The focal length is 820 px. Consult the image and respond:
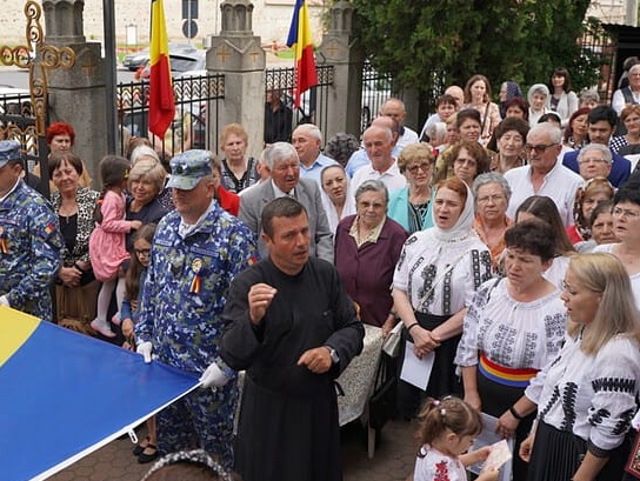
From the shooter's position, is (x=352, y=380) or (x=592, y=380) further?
(x=352, y=380)

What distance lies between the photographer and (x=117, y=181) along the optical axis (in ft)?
19.2

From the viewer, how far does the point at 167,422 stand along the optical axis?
447cm

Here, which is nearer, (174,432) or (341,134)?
(174,432)

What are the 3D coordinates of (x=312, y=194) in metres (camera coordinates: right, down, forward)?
(-0.05, -0.32, 5.65)

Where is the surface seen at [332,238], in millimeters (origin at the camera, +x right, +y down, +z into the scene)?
(84, -16, 5648)

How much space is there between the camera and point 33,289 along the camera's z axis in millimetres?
4944

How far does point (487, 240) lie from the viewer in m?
5.19

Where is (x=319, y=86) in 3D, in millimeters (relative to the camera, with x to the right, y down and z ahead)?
(-12, -2600, 13782)

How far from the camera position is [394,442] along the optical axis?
18.9 ft

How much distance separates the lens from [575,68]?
48.2 ft

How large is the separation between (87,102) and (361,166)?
3009mm

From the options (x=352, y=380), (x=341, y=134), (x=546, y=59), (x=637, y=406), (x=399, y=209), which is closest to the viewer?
(x=637, y=406)

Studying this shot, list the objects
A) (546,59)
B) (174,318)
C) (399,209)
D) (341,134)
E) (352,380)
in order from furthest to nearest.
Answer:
(546,59)
(341,134)
(399,209)
(352,380)
(174,318)

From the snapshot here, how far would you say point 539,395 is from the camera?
3.94m

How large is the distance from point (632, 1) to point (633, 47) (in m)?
7.73

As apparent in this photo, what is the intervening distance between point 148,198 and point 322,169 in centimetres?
138

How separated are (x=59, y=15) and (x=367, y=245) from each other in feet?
15.3

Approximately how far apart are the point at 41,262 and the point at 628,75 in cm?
863

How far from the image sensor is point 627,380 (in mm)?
3466

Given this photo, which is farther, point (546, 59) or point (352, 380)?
point (546, 59)

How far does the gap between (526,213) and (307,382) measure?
5.85 ft

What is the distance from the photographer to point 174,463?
2089 mm
